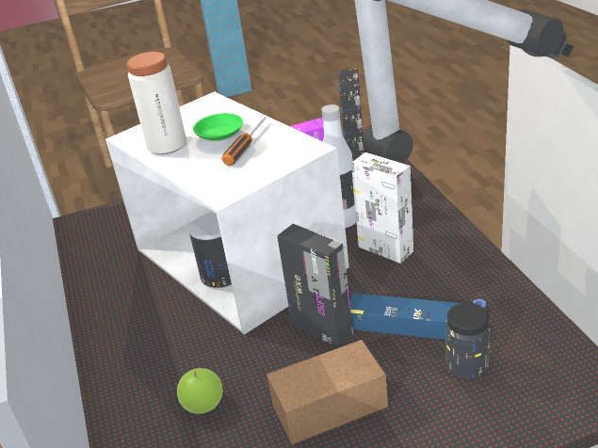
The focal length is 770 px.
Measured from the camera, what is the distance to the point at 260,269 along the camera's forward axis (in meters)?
1.186

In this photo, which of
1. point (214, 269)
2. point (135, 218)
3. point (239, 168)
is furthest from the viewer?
point (135, 218)

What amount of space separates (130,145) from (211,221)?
18.4 centimetres

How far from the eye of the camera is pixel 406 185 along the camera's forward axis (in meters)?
1.253

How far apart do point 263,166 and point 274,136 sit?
91 mm

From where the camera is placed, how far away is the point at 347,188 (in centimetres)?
138.1

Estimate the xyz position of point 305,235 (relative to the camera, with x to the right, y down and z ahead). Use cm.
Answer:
(1.0, 1.7, 111.5)

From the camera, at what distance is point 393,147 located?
1.413 metres

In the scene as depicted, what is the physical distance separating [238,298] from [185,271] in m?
0.215

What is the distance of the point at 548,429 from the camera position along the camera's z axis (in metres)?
1.000

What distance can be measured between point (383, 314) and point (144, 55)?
1.777 ft

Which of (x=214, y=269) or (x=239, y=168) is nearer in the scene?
(x=239, y=168)

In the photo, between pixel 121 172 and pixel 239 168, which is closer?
pixel 239 168

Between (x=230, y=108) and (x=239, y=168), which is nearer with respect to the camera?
(x=239, y=168)

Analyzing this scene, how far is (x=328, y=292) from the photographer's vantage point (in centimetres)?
111.3

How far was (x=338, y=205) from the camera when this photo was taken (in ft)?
4.094

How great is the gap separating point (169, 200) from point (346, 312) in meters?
0.458

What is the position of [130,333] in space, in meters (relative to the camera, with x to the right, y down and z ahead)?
(-0.273, 0.178, 1.253)

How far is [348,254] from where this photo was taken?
135.8 centimetres

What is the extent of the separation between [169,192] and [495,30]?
64.8 cm

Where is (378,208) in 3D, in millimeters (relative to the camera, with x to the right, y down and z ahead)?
(132, -26, 1285)

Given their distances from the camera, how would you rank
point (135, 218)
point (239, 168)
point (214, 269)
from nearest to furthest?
1. point (239, 168)
2. point (214, 269)
3. point (135, 218)

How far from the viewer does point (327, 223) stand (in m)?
1.247
